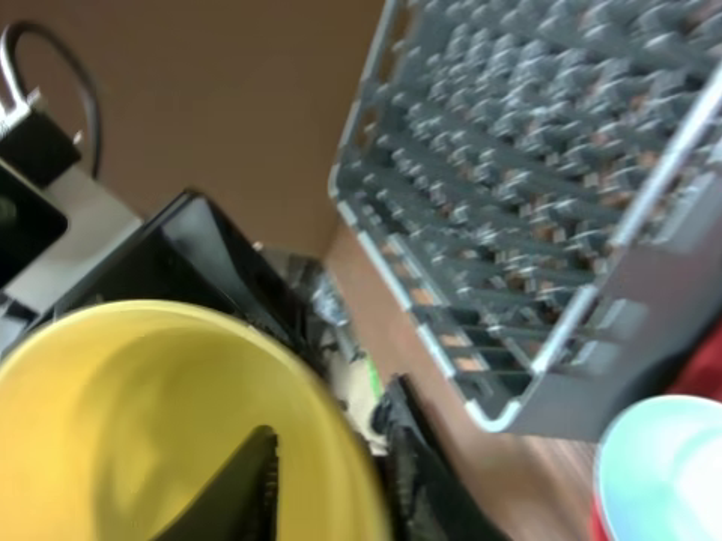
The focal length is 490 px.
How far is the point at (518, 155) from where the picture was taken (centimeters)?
48.2 cm
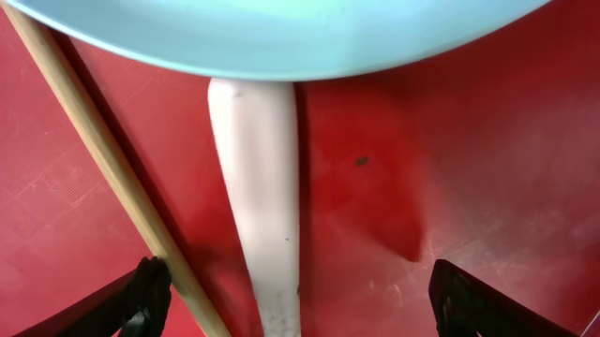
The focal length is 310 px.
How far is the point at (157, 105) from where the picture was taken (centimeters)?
8.5 cm
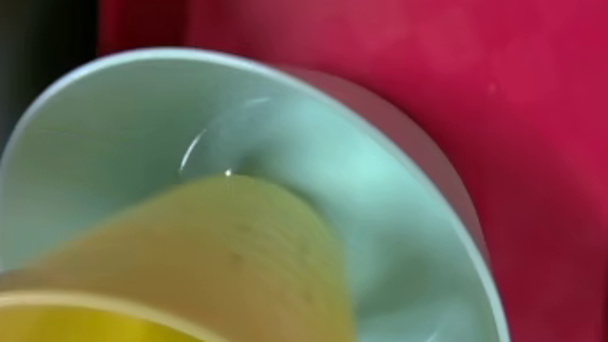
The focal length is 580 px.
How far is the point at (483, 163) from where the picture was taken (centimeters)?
13.3 cm
